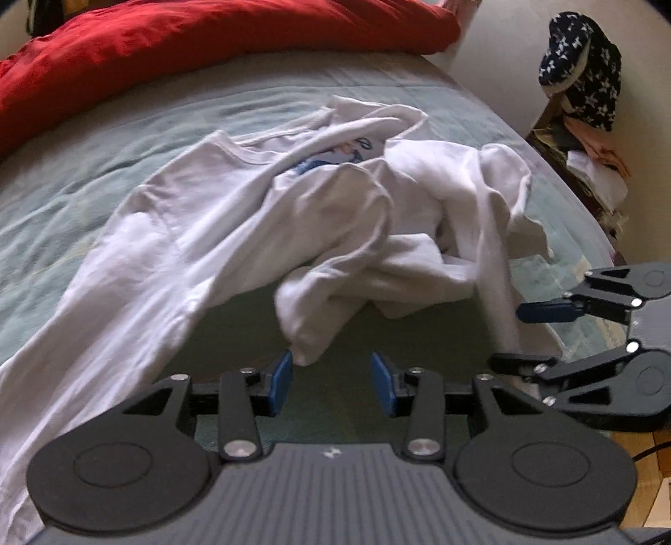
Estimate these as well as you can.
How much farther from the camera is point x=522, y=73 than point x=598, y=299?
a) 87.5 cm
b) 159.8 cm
a)
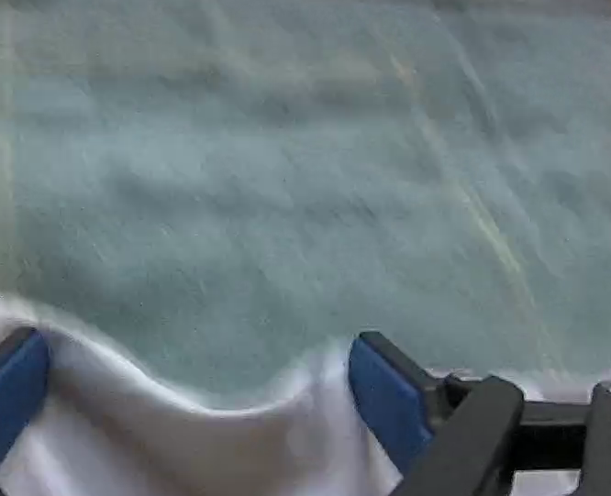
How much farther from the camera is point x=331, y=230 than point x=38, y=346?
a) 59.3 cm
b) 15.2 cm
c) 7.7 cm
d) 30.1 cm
c)
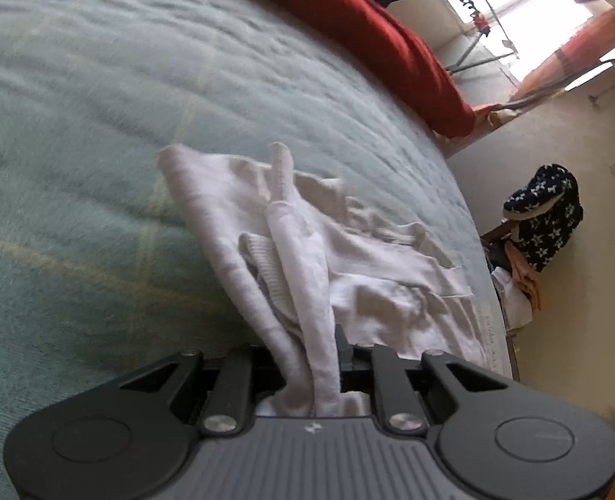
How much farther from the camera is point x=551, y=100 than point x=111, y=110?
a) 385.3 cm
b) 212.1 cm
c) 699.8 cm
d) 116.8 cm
d)
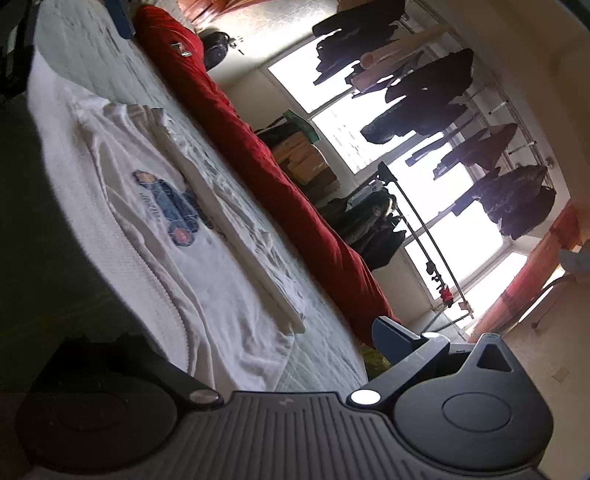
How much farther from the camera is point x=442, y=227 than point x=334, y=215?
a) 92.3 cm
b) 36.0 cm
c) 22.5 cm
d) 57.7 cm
b)
